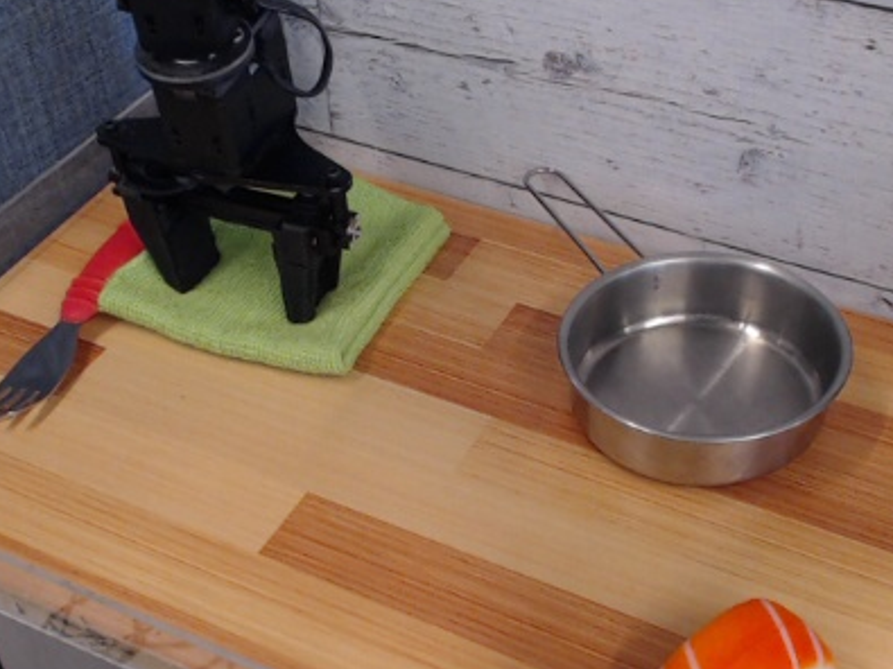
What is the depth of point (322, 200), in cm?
48.9
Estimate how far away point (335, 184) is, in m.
0.477
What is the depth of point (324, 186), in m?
0.477
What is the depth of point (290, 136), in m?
0.496
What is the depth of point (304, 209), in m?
0.487
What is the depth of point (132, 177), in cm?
50.8
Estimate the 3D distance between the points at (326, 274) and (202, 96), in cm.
9.5
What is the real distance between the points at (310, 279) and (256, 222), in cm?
2.9
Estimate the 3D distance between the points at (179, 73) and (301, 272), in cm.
8.5
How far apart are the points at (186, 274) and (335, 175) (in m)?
0.093
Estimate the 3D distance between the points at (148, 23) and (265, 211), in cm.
8.2
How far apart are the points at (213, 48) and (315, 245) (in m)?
0.079
